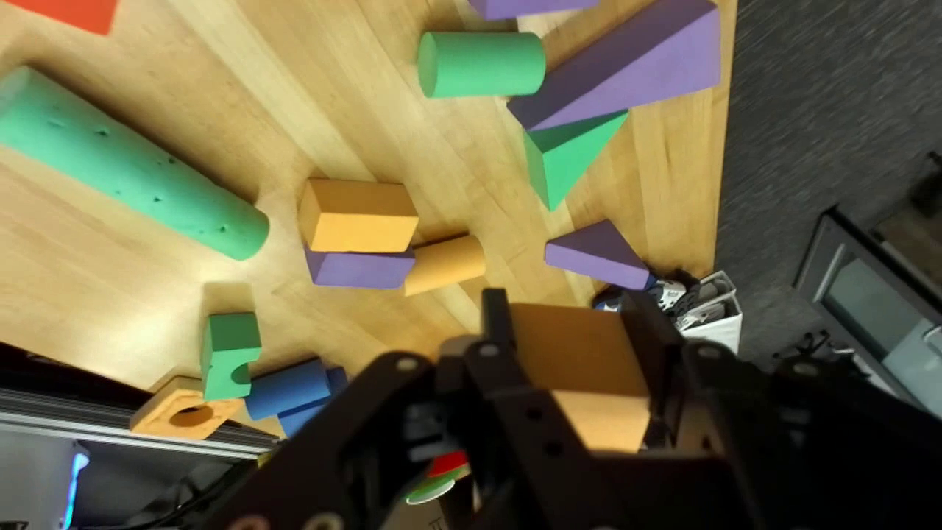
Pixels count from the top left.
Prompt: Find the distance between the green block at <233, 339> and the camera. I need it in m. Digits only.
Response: 0.444

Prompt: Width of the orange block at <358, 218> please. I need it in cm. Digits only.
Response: 5.1

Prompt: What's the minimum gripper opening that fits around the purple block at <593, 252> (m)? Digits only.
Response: 0.088

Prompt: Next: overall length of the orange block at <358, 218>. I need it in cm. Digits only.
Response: 8.7

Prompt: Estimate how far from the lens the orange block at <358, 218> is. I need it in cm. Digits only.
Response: 38.2

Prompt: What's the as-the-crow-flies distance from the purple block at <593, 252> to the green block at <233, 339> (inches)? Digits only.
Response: 13.7

